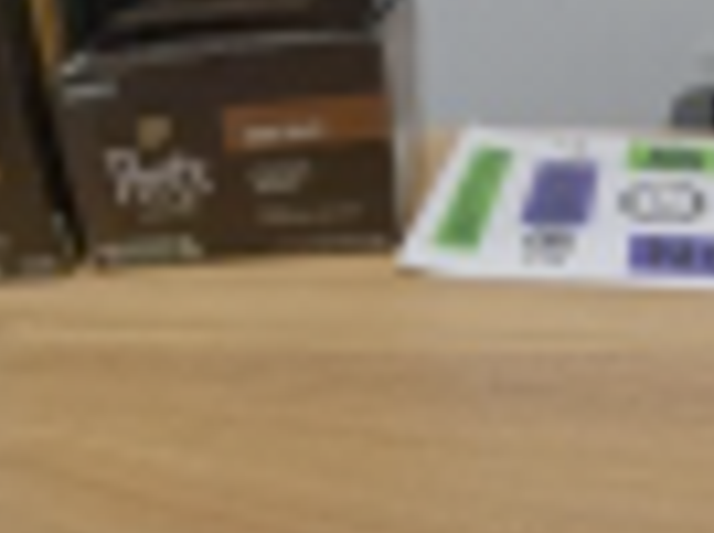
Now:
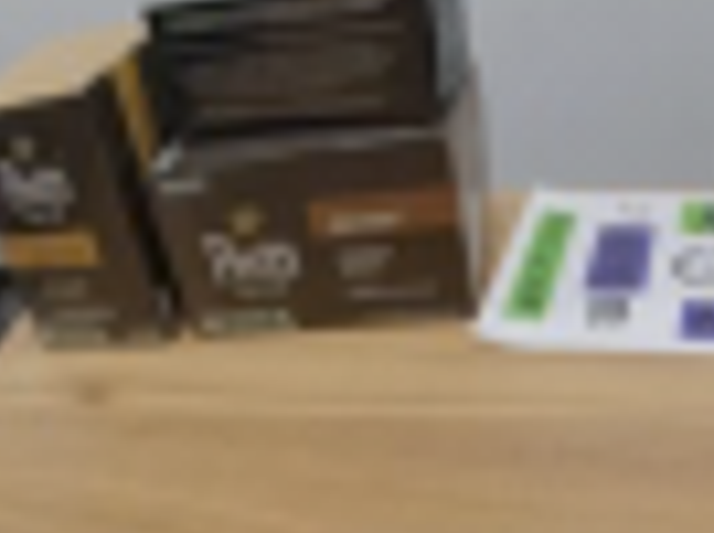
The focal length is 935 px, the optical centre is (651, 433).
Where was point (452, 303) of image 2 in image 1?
[376, 231]
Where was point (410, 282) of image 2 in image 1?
[330, 205]
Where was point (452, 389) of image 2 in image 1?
[373, 320]
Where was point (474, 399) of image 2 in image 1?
[396, 330]
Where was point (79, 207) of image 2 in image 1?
out of view
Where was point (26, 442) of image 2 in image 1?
out of view
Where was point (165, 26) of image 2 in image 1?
out of view
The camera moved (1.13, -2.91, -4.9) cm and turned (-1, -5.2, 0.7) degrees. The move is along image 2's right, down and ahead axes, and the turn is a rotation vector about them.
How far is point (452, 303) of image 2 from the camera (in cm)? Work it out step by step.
Same point in image 1: (376, 231)
Lens distortion: too large to triangulate
Estimated depth ~ 42.6 cm
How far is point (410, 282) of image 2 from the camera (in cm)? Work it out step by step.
Same point in image 1: (330, 205)
Lens distortion: too large to triangulate
Estimated depth ~ 41.6 cm
